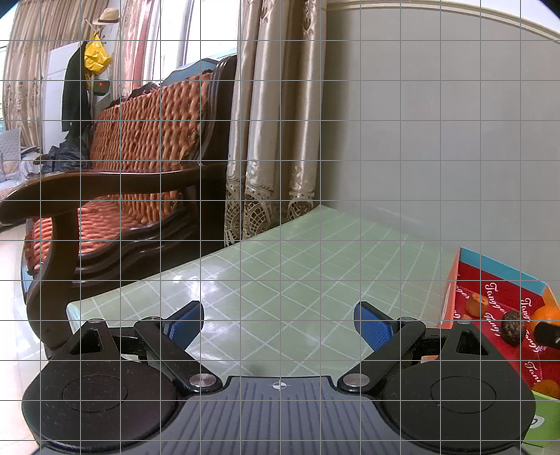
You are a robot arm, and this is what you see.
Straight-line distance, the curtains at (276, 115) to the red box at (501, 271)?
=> roughly 509mm
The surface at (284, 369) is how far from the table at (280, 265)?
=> roughly 159mm
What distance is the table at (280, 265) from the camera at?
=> roughly 330mm
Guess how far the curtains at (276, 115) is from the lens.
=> roughly 518mm
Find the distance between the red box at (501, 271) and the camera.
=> roughly 263mm
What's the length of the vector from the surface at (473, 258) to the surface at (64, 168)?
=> roughly 1899mm
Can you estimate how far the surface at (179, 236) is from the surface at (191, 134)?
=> roughly 279mm
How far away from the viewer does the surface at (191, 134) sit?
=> roughly 638mm
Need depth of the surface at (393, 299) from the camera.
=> roughly 280mm
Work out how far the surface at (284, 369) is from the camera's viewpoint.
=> roughly 186mm
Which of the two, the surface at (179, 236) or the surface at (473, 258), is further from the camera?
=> the surface at (179, 236)
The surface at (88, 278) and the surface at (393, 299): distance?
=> roughly 592mm
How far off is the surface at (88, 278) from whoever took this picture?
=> roughly 466mm
